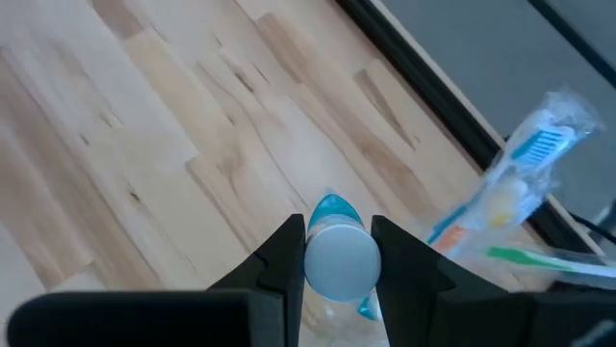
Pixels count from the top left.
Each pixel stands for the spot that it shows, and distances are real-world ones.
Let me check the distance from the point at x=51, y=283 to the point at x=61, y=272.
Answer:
~1.1 centimetres
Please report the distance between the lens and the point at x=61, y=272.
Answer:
~27.6 centimetres
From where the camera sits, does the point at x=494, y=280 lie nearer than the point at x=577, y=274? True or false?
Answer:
false
